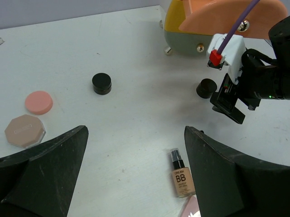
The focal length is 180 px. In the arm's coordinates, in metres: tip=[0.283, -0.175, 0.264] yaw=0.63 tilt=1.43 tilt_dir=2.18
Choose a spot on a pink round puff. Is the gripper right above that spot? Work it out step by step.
Pink round puff: at (39, 102)
Where the gripper would land: (120, 180)
Offset right in the picture ≈ -0.195 m
Offset up in the picture ≈ 0.156 m
Picture right, in the arm's axes = (cos(yaw), sin(yaw)) = (cos(0.63), sin(0.63)) = (0.808, 0.589)
Picture up, in the arm's axes = (-sin(yaw), cos(yaw)) = (-0.589, 0.808)
Move = offset right × picture right + offset up × picture up = -0.195 × (0.808, 0.589) + 0.156 × (-0.589, 0.808) = (-0.249, 0.011) m
Target = tip + move = (0.283, -0.175) + (-0.249, 0.011) = (0.034, -0.164) m
Distance to move = √((-0.249)² + 0.011²) = 0.249 m
Lined up (within 0.02 m)? 0.249 ≥ 0.02, so no
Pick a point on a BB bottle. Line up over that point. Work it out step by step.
BB bottle: at (181, 177)
Where the gripper would land: (120, 180)
Offset right in the picture ≈ 0.117 m
Offset up in the picture ≈ 0.004 m
Picture right, in the arm's axes = (cos(yaw), sin(yaw)) = (cos(0.63), sin(0.63)) = (0.808, 0.589)
Picture up, in the arm's axes = (-sin(yaw), cos(yaw)) = (-0.589, 0.808)
Move = offset right × picture right + offset up × picture up = 0.117 × (0.808, 0.589) + 0.004 × (-0.589, 0.808) = (0.092, 0.072) m
Target = tip + move = (0.283, -0.175) + (0.092, 0.072) = (0.375, -0.103) m
Distance to move = √(0.092² + 0.072²) = 0.117 m
Lined up to begin with (within 0.02 m)? 0.117 ≥ 0.02, so no
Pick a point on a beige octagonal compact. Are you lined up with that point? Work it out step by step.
Beige octagonal compact: at (25, 130)
Where the gripper would land: (120, 180)
Offset right in the picture ≈ -0.198 m
Offset up in the picture ≈ 0.082 m
Picture right, in the arm's axes = (cos(yaw), sin(yaw)) = (cos(0.63), sin(0.63)) = (0.808, 0.589)
Picture up, in the arm's axes = (-sin(yaw), cos(yaw)) = (-0.589, 0.808)
Move = offset right × picture right + offset up × picture up = -0.198 × (0.808, 0.589) + 0.082 × (-0.589, 0.808) = (-0.208, -0.050) m
Target = tip + move = (0.283, -0.175) + (-0.208, -0.050) = (0.075, -0.225) m
Distance to move = √((-0.208)² + (-0.050)²) = 0.214 m
Lined up (within 0.02 m)? 0.214 ≥ 0.02, so no
